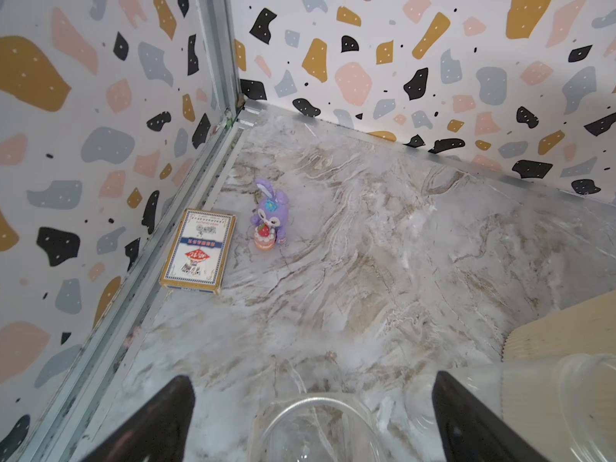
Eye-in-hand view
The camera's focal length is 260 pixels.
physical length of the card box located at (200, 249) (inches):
3.5
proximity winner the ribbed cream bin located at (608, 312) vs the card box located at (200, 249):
ribbed cream bin
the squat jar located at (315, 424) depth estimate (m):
0.245
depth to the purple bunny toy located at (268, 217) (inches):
11.4
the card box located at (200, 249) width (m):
0.059
